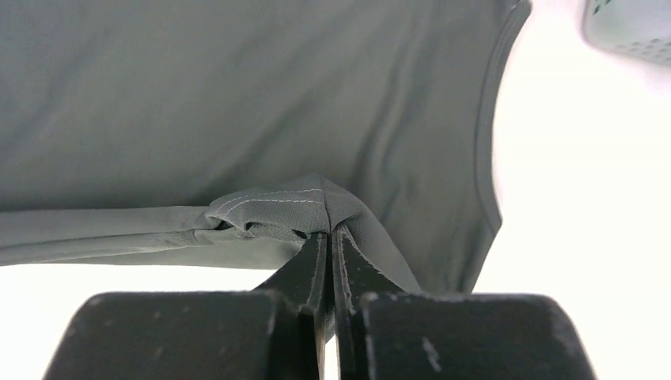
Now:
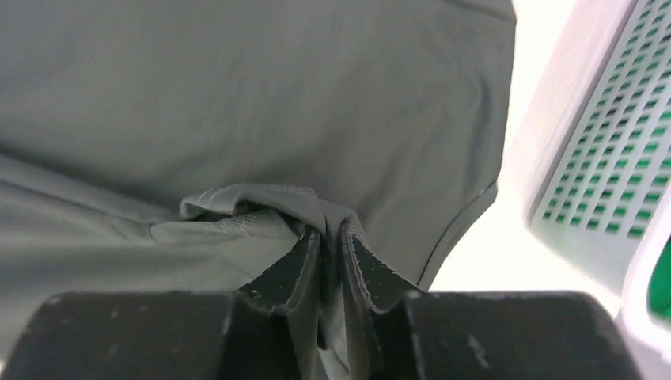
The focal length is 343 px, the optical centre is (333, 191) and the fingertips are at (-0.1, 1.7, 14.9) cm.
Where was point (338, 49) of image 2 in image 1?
out of view
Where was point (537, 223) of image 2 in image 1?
[591, 23]
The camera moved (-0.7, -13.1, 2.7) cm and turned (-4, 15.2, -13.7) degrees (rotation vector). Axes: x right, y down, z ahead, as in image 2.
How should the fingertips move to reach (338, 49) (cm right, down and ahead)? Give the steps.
In image 1: out of view, so can't triangulate
Estimated depth ~ 21.0 cm
Right of the camera = (x - centre x) * depth / focal length = (338 - 333) * 21.0 / 343 = 0.3 cm
Down from the camera = (y - centre y) * depth / focal length = (49 - 191) * 21.0 / 343 = -8.7 cm
From the fingertips = (right, down, depth) - fingertips = (0.3, -8.7, 21.0) - (-0.1, 1.7, 14.9) = (0.4, -10.4, 6.1) cm
Is that point where the fingertips would close? no
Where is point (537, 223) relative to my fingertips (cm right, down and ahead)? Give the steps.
In image 1: (591, 23)
Lens distortion: small
Corrected for the turn = (591, 23) rotated by (4, -15.2, 13.7) degrees = (504, 70)
Parallax in y = 70 - 223 = -153 px
Pixels from centre = 70 - 191 = -121 px
Depth = (focal length * move down - pixels from centre * move ahead) / parallax = (343 * (-13.1) - (-121) * 2.7) / (-153) = (-4493.3 - (-326.7)) / (-153) = -4166.6 / (-153) = 27.2 cm
Right of the camera = (x - centre x) * depth / focal length = (537 - 333) * 27.2 / 343 = 16.2 cm
Down from the camera = (y - centre y) * depth / focal length = (223 - 191) * 27.2 / 343 = 2.5 cm
From the fingertips = (right, down, depth) - fingertips = (16.2, 2.5, 27.2) - (-0.1, 1.7, 14.9) = (16.3, 0.8, 12.3) cm
Is that point where the fingertips would close? no
